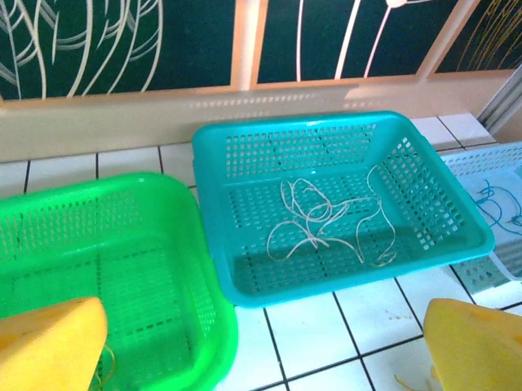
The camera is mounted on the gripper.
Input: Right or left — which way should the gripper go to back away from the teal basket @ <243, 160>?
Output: Right.
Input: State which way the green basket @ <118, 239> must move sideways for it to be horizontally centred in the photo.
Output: Right.
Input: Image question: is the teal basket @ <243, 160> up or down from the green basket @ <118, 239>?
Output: Up.
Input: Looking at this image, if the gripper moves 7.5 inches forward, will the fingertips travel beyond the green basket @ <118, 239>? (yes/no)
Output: No.
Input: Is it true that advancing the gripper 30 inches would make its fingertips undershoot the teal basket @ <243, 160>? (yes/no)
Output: No.
